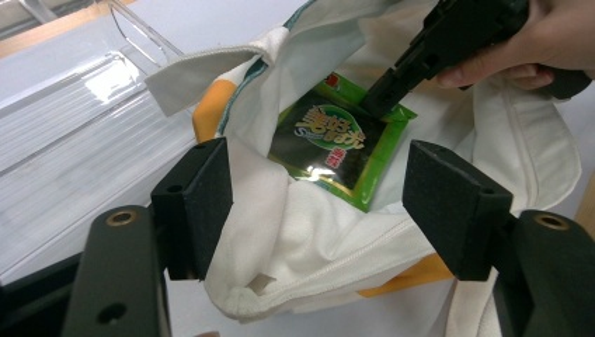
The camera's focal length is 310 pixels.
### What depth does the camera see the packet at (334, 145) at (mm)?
252 mm

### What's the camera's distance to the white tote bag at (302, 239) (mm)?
180 mm

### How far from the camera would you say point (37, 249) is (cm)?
21.2 cm

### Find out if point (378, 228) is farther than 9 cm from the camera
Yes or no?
yes

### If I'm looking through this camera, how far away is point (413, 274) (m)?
0.209 m

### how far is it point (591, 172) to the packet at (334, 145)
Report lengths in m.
0.256 m

